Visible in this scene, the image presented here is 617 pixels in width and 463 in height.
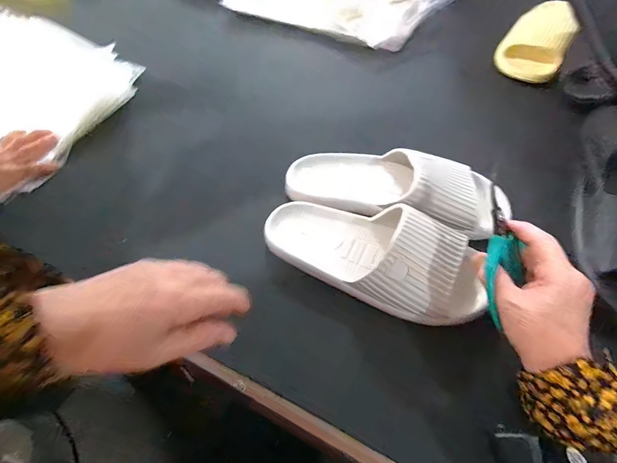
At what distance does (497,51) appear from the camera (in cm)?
57.9

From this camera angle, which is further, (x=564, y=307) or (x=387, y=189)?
(x=387, y=189)

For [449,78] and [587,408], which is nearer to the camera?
[587,408]

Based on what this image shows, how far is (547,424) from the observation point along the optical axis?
0.236 metres

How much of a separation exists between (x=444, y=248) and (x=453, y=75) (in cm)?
43.8

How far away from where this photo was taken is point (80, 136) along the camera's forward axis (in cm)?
53.3

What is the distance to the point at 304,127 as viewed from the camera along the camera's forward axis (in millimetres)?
527

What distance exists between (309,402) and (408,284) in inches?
6.36

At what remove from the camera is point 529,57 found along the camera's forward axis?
54.4 cm

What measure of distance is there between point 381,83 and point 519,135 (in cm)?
26.6

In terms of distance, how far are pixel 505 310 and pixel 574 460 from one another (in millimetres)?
110

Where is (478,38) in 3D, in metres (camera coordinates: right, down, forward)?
(0.327, -0.369, 0.605)

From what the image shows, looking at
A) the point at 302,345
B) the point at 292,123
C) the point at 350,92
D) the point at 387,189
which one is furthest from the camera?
the point at 350,92

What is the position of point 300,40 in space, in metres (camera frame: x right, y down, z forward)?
(-0.015, -0.348, 0.582)

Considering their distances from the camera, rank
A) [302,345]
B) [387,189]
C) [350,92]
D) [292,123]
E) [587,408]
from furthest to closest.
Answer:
1. [350,92]
2. [292,123]
3. [387,189]
4. [302,345]
5. [587,408]

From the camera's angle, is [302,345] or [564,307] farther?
[302,345]

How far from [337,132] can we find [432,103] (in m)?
0.200

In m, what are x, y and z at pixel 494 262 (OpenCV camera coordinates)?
(0.162, 0.027, 0.270)

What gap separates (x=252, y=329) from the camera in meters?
0.354

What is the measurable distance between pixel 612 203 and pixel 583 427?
271mm

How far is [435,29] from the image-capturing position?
61.6 cm

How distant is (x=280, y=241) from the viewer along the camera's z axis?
0.372m

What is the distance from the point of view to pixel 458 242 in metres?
0.331
